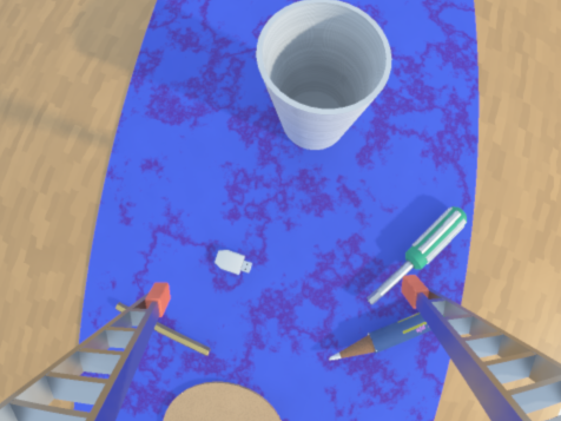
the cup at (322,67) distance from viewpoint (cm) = 26.7
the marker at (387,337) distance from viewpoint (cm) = 26.8
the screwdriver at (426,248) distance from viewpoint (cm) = 27.2
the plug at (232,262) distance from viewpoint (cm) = 28.6
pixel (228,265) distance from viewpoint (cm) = 28.6
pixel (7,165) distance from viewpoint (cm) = 31.1
